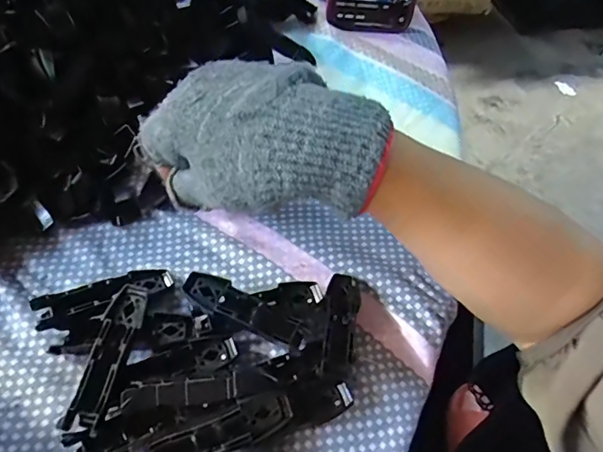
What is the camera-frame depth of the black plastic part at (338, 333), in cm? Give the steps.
Edge pixels: (345, 274), (333, 376)
Real size parallel to the image plane ≈ 5.3 cm
Size in pixels = √((345 - 333)² + (376 - 274)²) = 103 px
Focal length ≈ 490 px
Distance from the camera = focal length × real size / size in pixels = 490 × 5.3 / 103 = 25.2 cm
